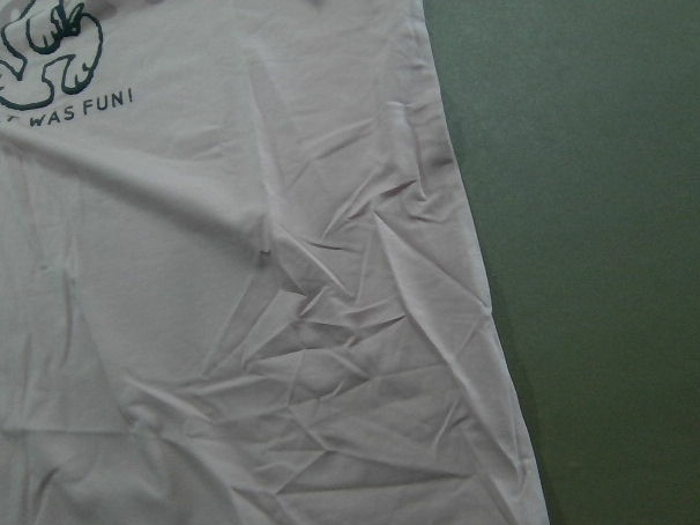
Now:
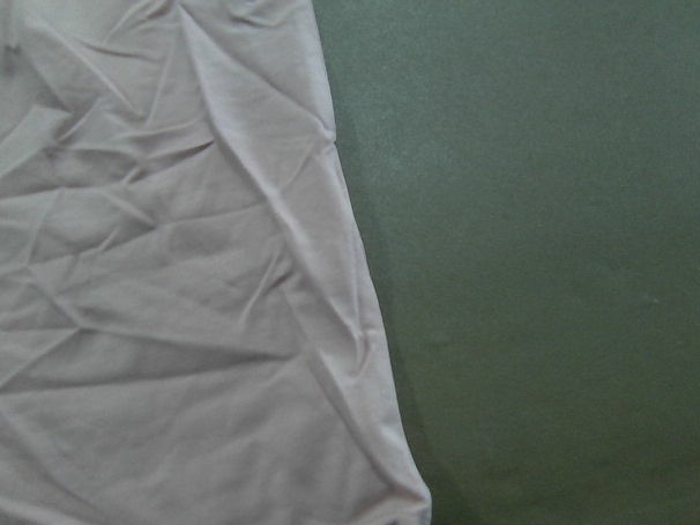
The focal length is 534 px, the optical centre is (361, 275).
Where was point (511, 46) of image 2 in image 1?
[625, 229]
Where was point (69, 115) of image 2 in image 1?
[305, 297]
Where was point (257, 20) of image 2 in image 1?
[428, 217]
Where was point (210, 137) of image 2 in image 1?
[402, 312]
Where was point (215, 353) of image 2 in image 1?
[417, 471]
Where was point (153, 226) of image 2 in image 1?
[367, 378]
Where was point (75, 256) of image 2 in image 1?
[318, 399]
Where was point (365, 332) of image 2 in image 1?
[522, 461]
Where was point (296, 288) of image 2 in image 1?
[471, 428]
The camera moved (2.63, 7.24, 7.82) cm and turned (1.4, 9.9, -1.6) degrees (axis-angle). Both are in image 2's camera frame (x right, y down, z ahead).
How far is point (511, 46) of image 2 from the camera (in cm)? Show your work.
In image 1: (625, 229)
Lens distortion: small
Corrected for the turn = (625, 229) rotated by (-1.4, -9.9, 1.6) degrees = (519, 250)
Disparity in y = 250 - 46 = 204 px
Pixels from centre = 250 - 275 = -25 px
Depth = (focal length * move down - pixels from centre * move ahead) / disparity = (534 * 7.24 - (-25) * 7.82) / 204 = (3866.16 - (-195.5)) / 204 = 4061.66 / 204 = 19.9 cm
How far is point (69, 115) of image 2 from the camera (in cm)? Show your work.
In image 1: (305, 297)
Lens distortion: small
Corrected for the turn = (305, 297) rotated by (-1.4, -9.9, 1.6) degrees = (208, 308)
Disparity in y = 308 - 115 = 193 px
Pixels from centre = 308 - 275 = 33 px
Depth = (focal length * move down - pixels from centre * move ahead) / disparity = (534 * 7.24 - 33 * 7.82) / 193 = (3866.16 - 258.06) / 193 = 3608.1 / 193 = 18.7 cm
